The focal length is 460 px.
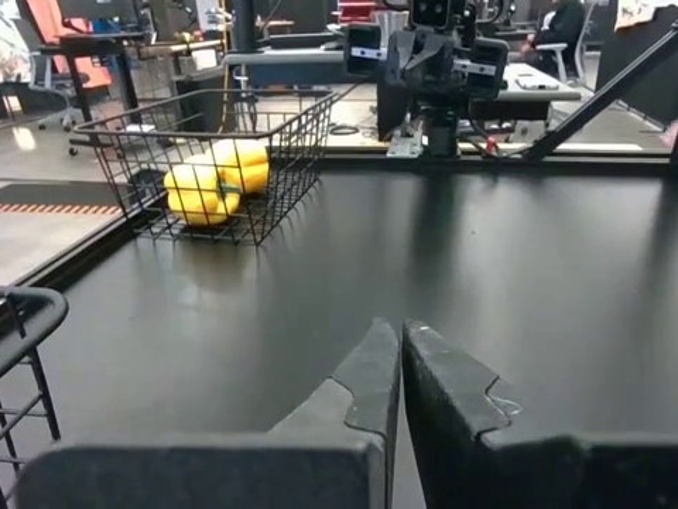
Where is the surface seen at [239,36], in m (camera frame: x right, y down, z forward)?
(-0.233, -0.514, 1.088)

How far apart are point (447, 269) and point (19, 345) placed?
34.3 centimetres

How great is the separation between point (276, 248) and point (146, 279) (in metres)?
0.130

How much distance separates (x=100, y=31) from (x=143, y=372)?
4.257 metres

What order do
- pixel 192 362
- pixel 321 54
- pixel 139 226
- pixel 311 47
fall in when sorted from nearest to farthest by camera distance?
pixel 192 362, pixel 139 226, pixel 321 54, pixel 311 47

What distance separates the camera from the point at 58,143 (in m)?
4.474

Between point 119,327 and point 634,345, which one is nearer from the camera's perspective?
point 634,345

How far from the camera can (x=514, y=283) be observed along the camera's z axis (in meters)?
0.402

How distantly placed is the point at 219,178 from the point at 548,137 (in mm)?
492

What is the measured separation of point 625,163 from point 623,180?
0.052 metres

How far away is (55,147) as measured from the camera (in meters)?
4.319

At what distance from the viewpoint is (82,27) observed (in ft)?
12.123

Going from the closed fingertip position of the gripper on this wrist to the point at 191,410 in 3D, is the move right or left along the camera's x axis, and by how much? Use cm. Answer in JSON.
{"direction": "left", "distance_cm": 10.8}

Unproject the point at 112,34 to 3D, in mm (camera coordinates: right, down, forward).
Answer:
(-1773, -1721, 3652)

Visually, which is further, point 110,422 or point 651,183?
point 651,183

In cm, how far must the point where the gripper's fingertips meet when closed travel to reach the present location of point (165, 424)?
22.8

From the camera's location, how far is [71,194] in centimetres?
332.2

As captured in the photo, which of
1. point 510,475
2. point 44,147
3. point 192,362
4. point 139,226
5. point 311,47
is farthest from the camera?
point 44,147

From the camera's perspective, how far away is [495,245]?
0.469m

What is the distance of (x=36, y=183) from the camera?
3.574 meters

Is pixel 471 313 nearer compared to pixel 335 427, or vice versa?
pixel 335 427

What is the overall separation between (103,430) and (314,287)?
197mm

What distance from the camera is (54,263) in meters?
0.453

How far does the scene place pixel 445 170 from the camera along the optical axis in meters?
0.691

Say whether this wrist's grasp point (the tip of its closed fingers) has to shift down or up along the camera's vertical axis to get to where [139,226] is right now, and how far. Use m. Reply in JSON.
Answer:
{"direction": "up", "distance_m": 0.053}

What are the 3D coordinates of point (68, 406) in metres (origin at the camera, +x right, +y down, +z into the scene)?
(-0.174, 0.098, 0.299)

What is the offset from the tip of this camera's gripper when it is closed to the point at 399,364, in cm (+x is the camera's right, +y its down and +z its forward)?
(-0.4, -0.1, -2.8)
